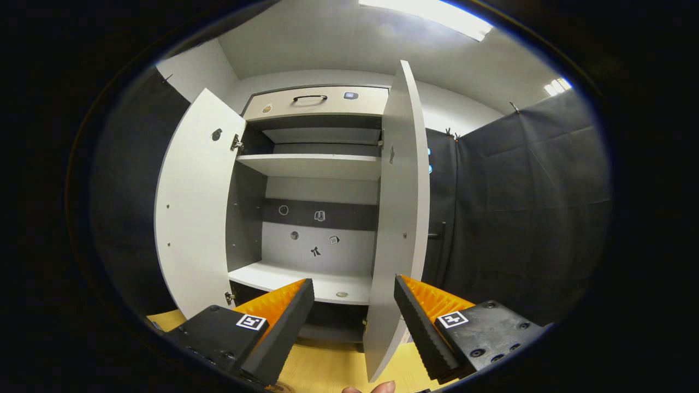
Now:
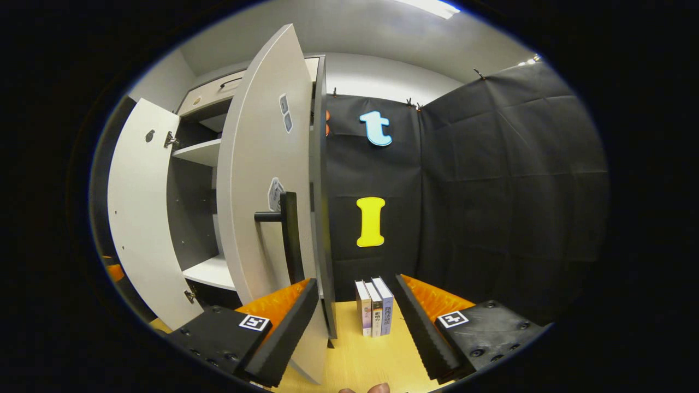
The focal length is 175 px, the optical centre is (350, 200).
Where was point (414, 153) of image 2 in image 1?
[450, 183]
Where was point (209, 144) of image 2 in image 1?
[287, 157]
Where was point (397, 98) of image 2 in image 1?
[437, 127]
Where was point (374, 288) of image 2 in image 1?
hidden
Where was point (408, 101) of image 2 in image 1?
[447, 131]
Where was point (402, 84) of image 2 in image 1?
[442, 112]
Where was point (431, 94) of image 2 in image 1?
[468, 123]
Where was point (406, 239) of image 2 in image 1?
[436, 262]
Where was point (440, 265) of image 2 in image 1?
[463, 287]
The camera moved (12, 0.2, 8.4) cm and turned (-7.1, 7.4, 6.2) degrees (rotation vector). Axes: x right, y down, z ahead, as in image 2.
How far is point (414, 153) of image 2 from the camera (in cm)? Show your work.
In image 1: (450, 183)
Lens distortion: too large to triangulate
Estimated depth ≈ 103.8 cm
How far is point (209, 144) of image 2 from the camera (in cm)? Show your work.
In image 1: (287, 157)
Lens distortion: too large to triangulate
Estimated depth ≈ 34.7 cm
